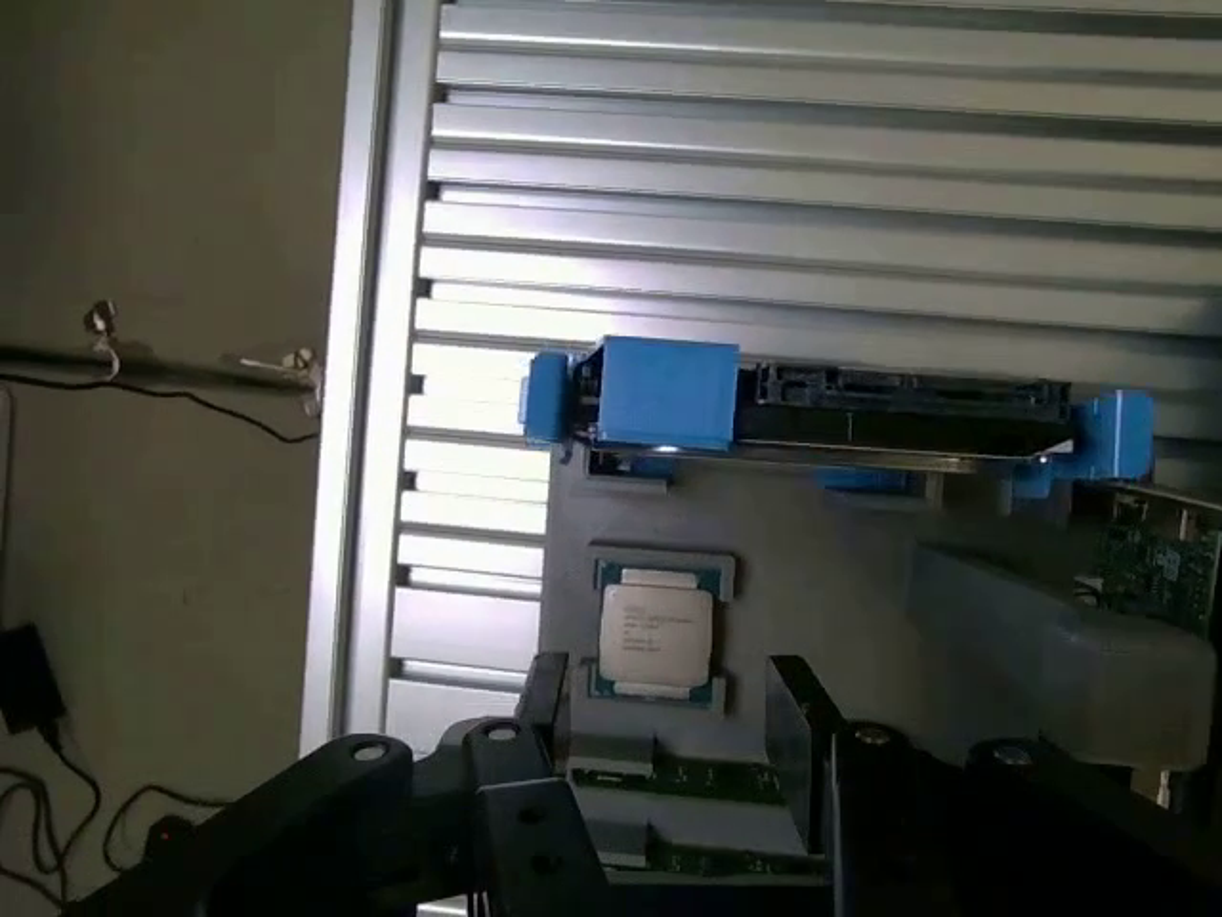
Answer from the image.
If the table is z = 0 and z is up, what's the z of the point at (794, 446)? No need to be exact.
152mm

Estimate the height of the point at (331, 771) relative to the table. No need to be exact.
212mm

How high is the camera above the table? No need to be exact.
302mm

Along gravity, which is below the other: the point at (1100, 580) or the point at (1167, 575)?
the point at (1100, 580)

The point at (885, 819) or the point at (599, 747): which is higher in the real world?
the point at (885, 819)

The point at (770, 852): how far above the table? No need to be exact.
0mm

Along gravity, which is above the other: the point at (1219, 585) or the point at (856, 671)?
the point at (1219, 585)

